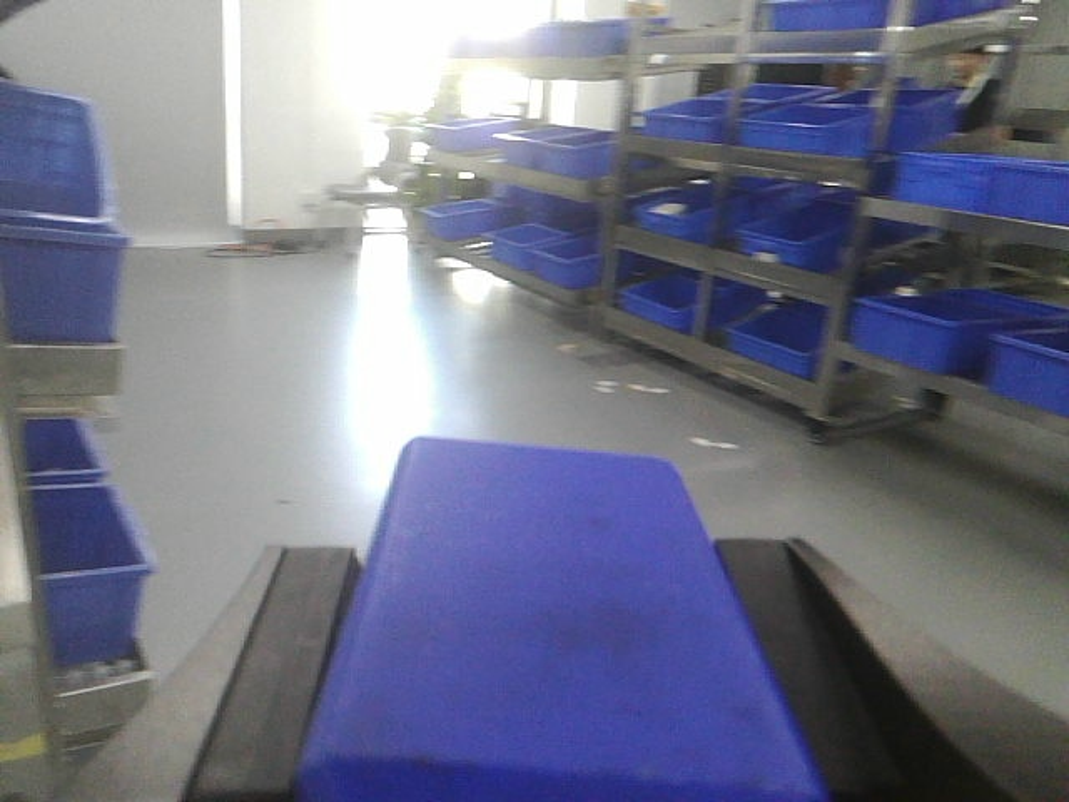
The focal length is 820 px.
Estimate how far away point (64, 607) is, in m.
1.412
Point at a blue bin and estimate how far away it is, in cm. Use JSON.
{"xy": [97, 560], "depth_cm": 152.9}
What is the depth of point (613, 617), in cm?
8.8
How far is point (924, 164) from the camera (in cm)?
264.4
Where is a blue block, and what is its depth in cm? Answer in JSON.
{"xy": [547, 642], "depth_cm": 8.4}
